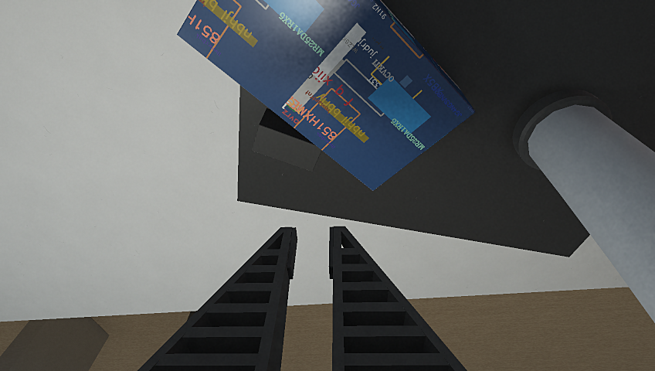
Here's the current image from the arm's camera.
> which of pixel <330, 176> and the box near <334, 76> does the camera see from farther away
Pixel <330, 176>
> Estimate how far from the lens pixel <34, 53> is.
Roughly 35.5 centimetres
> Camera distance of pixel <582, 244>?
Roughly 47.9 centimetres
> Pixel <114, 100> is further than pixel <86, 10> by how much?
Roughly 5.6 centimetres
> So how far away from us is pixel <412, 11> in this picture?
Roughly 31.2 centimetres
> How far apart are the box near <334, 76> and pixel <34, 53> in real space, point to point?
Roughly 32.4 centimetres
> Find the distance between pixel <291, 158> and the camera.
Roughly 36.8 centimetres
